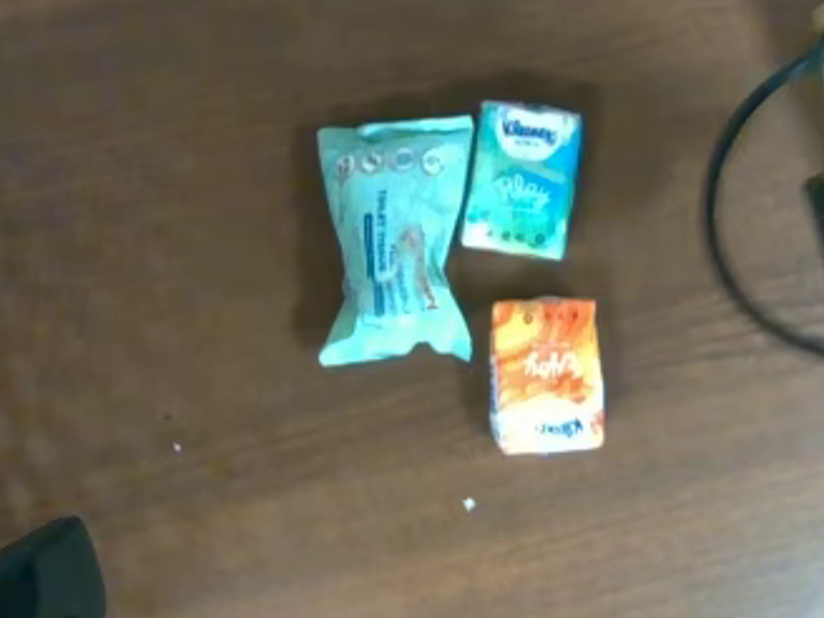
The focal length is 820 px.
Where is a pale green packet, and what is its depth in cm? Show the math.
Location: (393, 164)
Endpoints: (395, 121), (395, 355)
Size in pixels = 355 − 121 = 234 px
Physical size ≈ 11.6 cm
Distance = focal length × physical size ÷ size in pixels = 820 × 11.6 ÷ 234 = 40.6 cm
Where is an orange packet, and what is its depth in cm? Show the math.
Location: (543, 330)
Endpoints: (544, 299), (550, 453)
Size in pixels = √((550 − 544)² + (453 − 299)²) = 154 px
Physical size ≈ 7.6 cm
Distance = focal length × physical size ÷ size in pixels = 820 × 7.6 ÷ 154 = 40.5 cm
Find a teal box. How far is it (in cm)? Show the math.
Location: (526, 151)
Endpoints: (511, 251), (534, 107)
Size in pixels = √((534 − 511)² + (251 − 107)²) = 146 px
Physical size ≈ 7.4 cm
Distance = focal length × physical size ÷ size in pixels = 820 × 7.4 ÷ 146 = 41.6 cm
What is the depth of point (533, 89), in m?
0.45
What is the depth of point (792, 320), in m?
0.44
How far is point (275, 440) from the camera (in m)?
0.42
